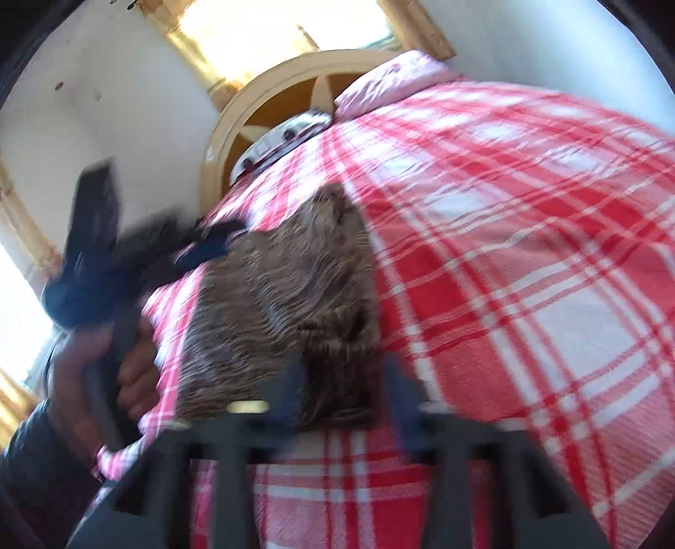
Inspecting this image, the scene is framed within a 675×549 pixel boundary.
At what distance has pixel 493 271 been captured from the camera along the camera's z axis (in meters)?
0.128

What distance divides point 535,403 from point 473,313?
0.057 meters

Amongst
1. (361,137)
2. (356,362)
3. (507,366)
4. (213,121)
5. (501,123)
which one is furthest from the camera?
(213,121)

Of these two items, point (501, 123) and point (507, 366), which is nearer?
point (507, 366)

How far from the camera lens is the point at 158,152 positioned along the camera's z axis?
139.6cm

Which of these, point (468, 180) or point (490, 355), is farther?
point (468, 180)

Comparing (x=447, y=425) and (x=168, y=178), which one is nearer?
(x=447, y=425)

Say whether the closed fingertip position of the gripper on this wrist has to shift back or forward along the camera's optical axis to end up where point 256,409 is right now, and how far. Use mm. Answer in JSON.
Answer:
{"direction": "back", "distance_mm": 49}

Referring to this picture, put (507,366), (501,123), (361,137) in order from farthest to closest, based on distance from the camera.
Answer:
(361,137) → (501,123) → (507,366)

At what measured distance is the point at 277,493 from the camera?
97mm

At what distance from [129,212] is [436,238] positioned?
232.5 cm

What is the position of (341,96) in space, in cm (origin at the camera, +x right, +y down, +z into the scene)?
(0.4, -94.9, 101.1)

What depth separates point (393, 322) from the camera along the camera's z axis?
0.145m

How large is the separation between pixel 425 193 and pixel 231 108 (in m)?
1.670

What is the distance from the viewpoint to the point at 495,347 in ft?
0.329

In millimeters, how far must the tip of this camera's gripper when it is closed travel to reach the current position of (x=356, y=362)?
7

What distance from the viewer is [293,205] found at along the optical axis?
0.447 m

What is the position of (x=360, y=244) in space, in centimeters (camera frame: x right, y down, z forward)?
(1.6, -3.8, 20.8)

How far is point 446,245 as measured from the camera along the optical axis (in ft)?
0.540

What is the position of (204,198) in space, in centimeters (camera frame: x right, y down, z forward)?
(-101.6, -68.7, 166.5)

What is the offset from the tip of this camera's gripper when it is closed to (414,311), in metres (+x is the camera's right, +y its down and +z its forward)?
(0.041, -0.025, 0.014)

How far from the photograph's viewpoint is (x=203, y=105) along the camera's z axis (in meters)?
1.247

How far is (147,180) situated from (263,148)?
3.933ft

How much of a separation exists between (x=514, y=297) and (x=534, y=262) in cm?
2.9

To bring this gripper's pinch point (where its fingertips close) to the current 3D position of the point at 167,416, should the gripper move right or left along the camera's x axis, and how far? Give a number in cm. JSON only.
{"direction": "left", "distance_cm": 19.2}

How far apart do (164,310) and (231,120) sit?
4.722 feet

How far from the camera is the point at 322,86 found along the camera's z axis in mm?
1205
